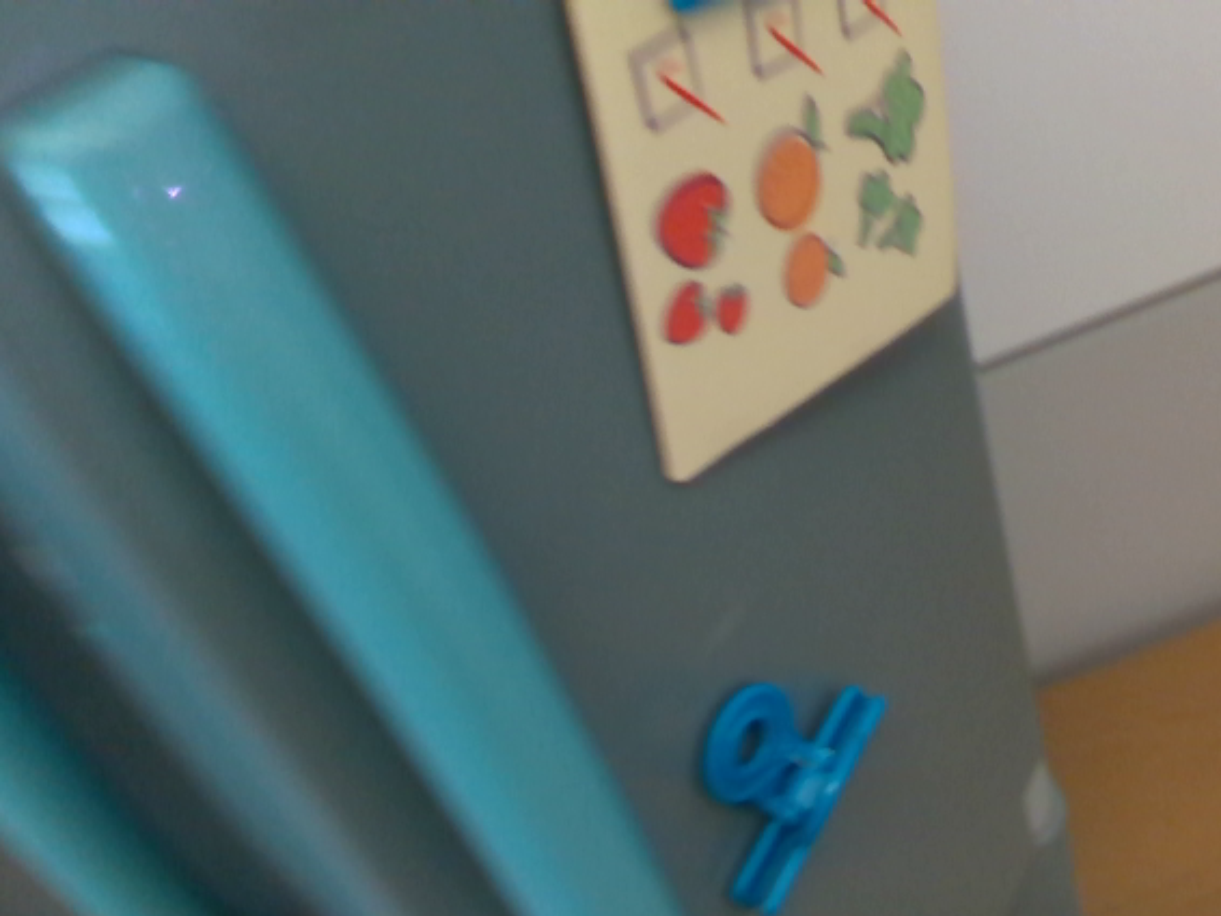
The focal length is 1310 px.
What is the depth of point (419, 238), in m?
0.18
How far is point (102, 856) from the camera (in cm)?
25.1
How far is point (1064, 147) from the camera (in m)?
0.53
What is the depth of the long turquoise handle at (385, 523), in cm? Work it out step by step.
Real size ≈ 2.2 cm
Edges: (294, 585), (444, 483)
Size in pixels = √((444 − 294)² + (585 − 483)²) = 181 px
Distance = focal length × real size / size in pixels = 1310 × 2.2 / 181 = 15.9 cm
